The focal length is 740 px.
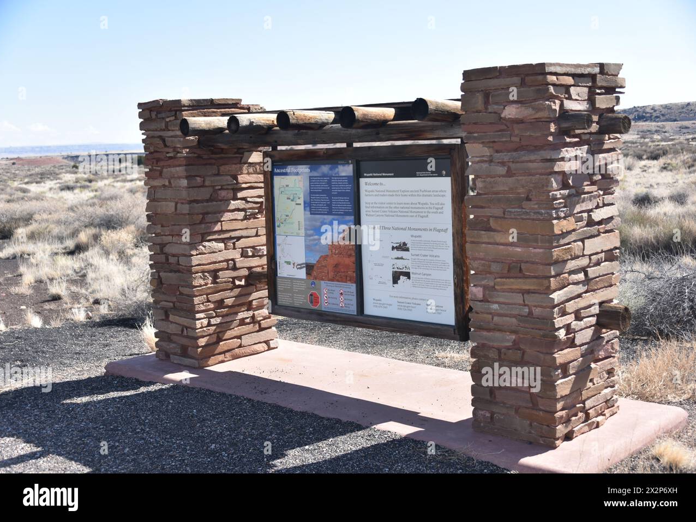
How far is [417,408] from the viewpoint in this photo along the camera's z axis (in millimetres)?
5955

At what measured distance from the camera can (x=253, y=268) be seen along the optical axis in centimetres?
774

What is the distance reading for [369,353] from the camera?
8.46m

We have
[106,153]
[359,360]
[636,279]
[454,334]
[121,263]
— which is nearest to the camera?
[454,334]

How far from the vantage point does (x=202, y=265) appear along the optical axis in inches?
283

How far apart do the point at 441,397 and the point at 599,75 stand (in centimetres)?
283

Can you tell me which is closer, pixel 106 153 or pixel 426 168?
pixel 426 168

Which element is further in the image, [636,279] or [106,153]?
[106,153]

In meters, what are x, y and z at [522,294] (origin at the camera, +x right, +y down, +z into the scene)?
(1.15, 0.22, 4.88)

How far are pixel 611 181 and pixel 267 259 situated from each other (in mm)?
3479

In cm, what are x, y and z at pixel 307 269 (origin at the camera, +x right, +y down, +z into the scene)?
(-39, 8, 704)

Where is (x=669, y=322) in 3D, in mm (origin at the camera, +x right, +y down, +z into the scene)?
(3576, 679, 8224)

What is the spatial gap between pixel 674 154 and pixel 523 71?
109 ft

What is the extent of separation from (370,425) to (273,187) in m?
2.69

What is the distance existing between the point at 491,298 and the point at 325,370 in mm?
2527

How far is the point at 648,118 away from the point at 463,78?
72490 millimetres

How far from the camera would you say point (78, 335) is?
9.89 metres

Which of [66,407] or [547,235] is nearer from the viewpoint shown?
[547,235]

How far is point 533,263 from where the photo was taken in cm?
478

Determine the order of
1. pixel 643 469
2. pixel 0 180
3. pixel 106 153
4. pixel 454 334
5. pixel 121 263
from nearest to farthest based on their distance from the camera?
pixel 643 469
pixel 454 334
pixel 121 263
pixel 106 153
pixel 0 180

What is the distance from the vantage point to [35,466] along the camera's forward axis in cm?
518

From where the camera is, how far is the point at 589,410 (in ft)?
17.1

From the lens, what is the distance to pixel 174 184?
23.4 feet
